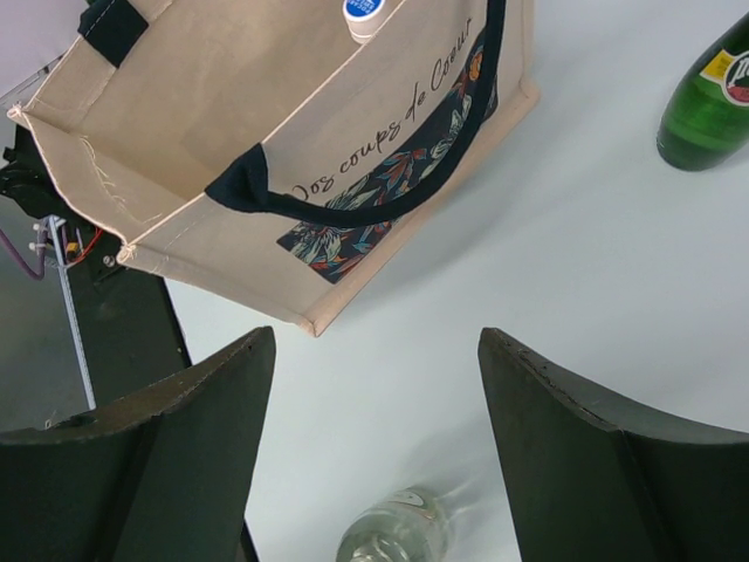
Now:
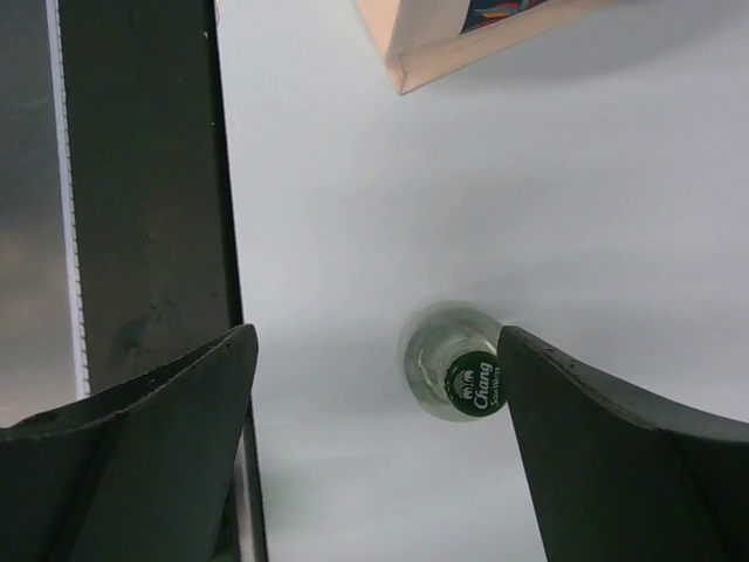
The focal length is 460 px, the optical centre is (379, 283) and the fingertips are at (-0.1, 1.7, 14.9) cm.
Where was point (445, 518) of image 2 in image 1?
out of view
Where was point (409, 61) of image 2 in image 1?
[311, 314]
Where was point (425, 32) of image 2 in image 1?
[307, 299]
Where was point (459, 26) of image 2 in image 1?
[328, 284]
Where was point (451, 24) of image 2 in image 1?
[321, 286]
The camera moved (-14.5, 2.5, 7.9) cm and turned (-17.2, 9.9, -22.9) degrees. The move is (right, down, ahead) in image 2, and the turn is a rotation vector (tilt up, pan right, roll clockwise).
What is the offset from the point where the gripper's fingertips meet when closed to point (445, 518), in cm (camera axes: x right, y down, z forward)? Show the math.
Same point in image 1: out of view, so can't triangulate
Depth ≈ 35.3 cm
Right of the camera ≈ 5.1 cm
Down from the camera ≈ 18.2 cm
From the fingertips = (right, down, depth) − fingertips = (5.1, 18.2, 35.3) − (-0.1, 1.7, 14.9) = (5.2, 16.5, 20.4) cm
Is that point where the fingertips would close? no
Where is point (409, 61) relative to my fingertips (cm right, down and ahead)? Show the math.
Same point in image 1: (311, 314)
Lens distortion: small
Corrected for the turn = (311, 314) rotated by (17.2, -9.9, 22.9) degrees = (246, 127)
Disparity in x = 246 − 409 = -163 px
Pixels from centre = 246 − 379 = -133 px
Depth = (focal length × move right − pixels from centre × move ahead) ÷ disparity = (460 × (-14.5) − (-133) × 7.9) ÷ (-163) = (-6670 − (-1050.7)) ÷ (-163) = -5619.3 ÷ (-163) = 34.5 cm
Right of the camera ≈ 2.2 cm
Down from the camera ≈ -16.9 cm
From the fingertips = (right, down, depth) − fingertips = (2.2, -16.9, 34.5) − (-0.1, 1.7, 14.9) = (2.3, -18.6, 19.6) cm
Is that point where the fingertips would close? no
